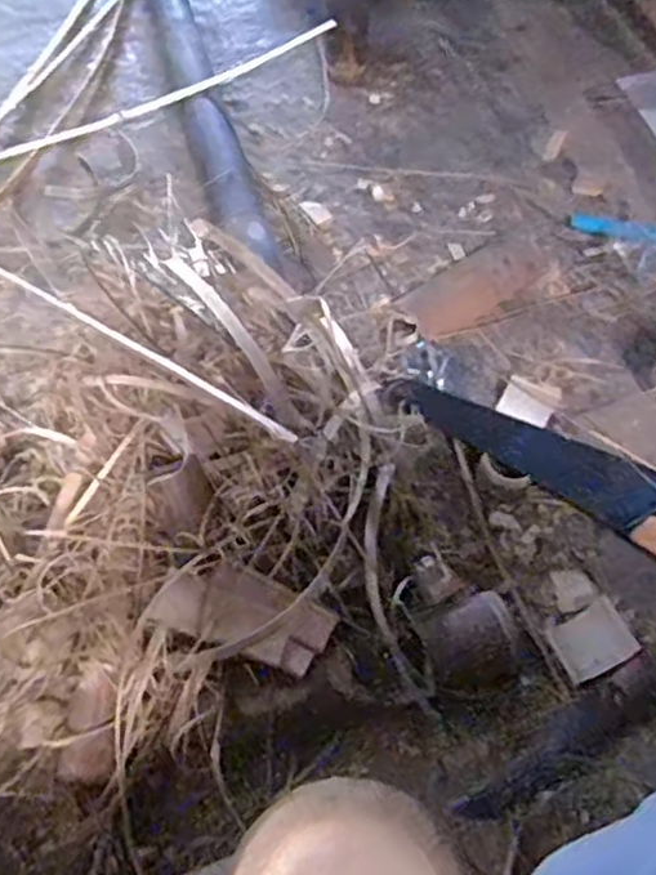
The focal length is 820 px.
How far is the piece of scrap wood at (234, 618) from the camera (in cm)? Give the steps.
Opposite edges: (162, 585), (327, 645)
True size ≈ 16.1 cm
Size in the image = √((327 − 162)² + (645 − 585)²) = 176 px
Depth = focal length × true size ÷ size in the image = 820 × 16.1 ÷ 176 = 75.0 cm
